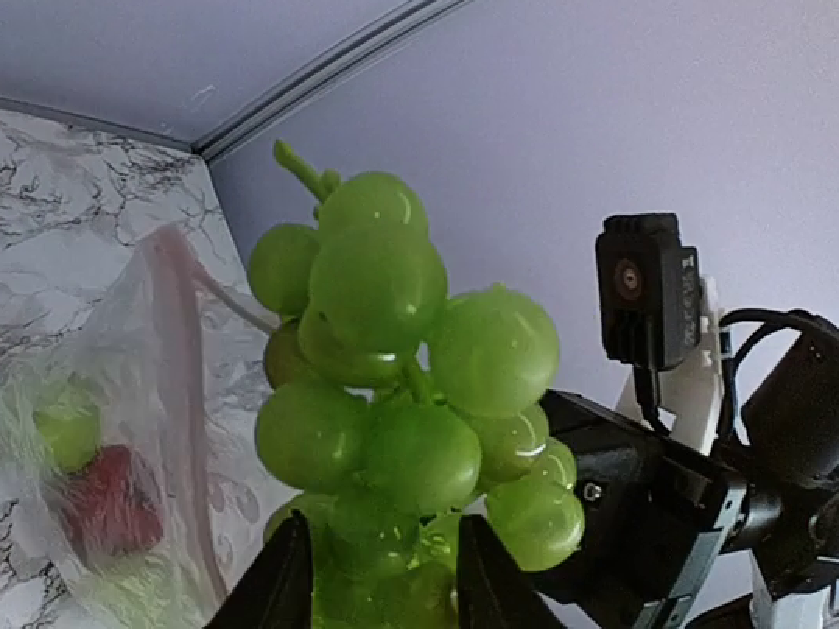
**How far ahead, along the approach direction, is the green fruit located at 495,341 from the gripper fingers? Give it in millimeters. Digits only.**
11

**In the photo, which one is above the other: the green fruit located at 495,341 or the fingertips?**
the green fruit located at 495,341

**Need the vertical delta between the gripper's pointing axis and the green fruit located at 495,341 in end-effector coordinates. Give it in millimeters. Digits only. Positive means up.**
39

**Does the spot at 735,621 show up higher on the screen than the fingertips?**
no

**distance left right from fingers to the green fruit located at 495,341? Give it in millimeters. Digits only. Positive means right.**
19

